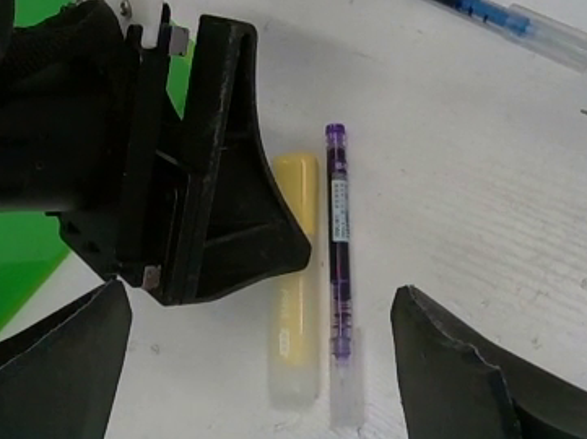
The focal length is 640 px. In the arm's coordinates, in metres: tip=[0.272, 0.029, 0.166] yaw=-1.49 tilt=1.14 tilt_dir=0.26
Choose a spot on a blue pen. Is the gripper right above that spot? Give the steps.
Blue pen: at (543, 34)
Where the gripper would land: (395, 337)
Offset right in the picture ≈ 0.073 m
Offset up in the picture ≈ 0.133 m
Picture right, in the arm's axes = (cos(yaw), sin(yaw)) = (cos(-1.49), sin(-1.49)) = (0.081, -0.997)
Picture up, in the arm's axes = (-sin(yaw), cos(yaw)) = (0.997, 0.081)
Move = offset right · picture right + offset up · picture up = 0.073 · (0.081, -0.997) + 0.133 · (0.997, 0.081) = (0.139, -0.062) m
Goal = tip + move = (0.272, 0.029) + (0.139, -0.062) = (0.411, -0.033) m
Distance to move = √(0.139² + (-0.062)²) = 0.152 m
Lined up (within 0.02 m)? 0.152 ≥ 0.02, so no
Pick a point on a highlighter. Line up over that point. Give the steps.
Highlighter: at (295, 293)
Where the gripper would land: (395, 337)
Offset right in the picture ≈ -0.045 m
Offset up in the picture ≈ 0.021 m
Picture right, in the arm's axes = (cos(yaw), sin(yaw)) = (cos(-1.49), sin(-1.49)) = (0.081, -0.997)
Picture up, in the arm's axes = (-sin(yaw), cos(yaw)) = (0.997, 0.081)
Move = offset right · picture right + offset up · picture up = -0.045 · (0.081, -0.997) + 0.021 · (0.997, 0.081) = (0.017, 0.047) m
Goal = tip + move = (0.272, 0.029) + (0.017, 0.047) = (0.289, 0.076) m
Distance to move = √(0.017² + 0.047²) = 0.050 m
Lined up before moving (within 0.02 m)? 0.050 ≥ 0.02, so no
